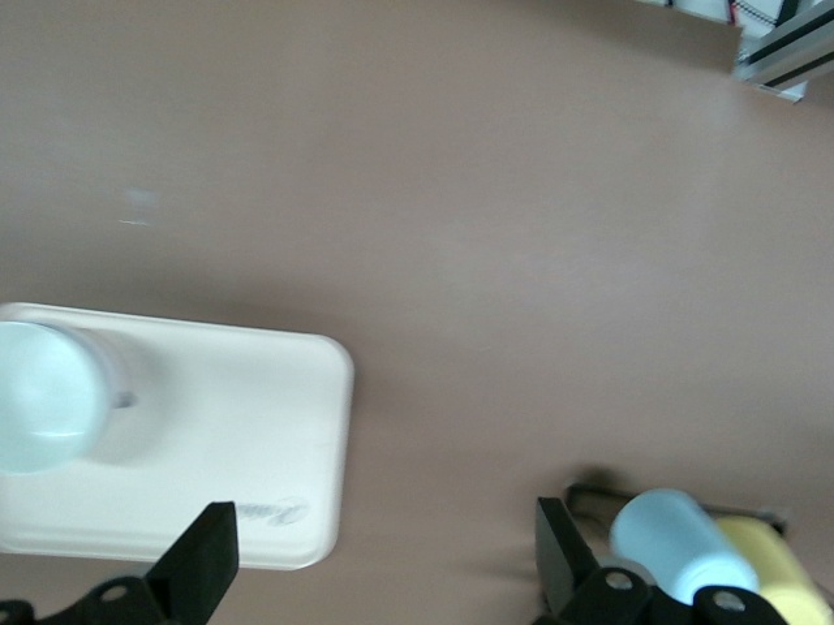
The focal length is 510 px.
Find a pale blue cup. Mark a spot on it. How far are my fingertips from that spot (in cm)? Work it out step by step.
Where the fingertips would meet: at (389, 508), depth ≈ 16.4 cm
Pale blue cup: at (50, 395), depth ≈ 42.7 cm
Ahead = object depth - fingertip depth = 42.7 - 16.4 = 26.3 cm
Right of the fingertips ≈ -30.6 cm
Down from the fingertips ≈ 0.4 cm
Distance = √(ahead² + right² + down²) = √(26.3² + (-30.6)² + 0.4²) = 40.4 cm
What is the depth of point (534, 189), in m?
0.459
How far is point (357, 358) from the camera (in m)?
0.463
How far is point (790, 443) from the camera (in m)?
0.510
